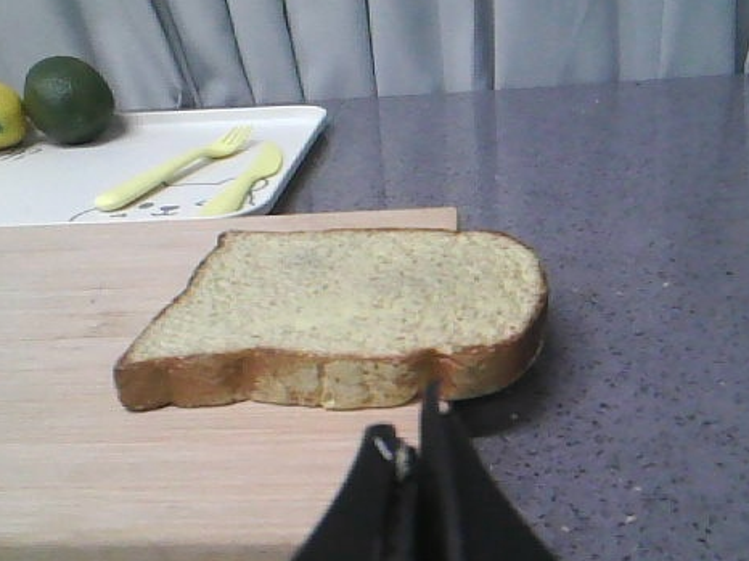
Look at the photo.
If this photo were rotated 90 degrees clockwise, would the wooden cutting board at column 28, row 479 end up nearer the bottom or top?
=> top
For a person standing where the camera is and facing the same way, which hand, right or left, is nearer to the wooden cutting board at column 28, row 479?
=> left
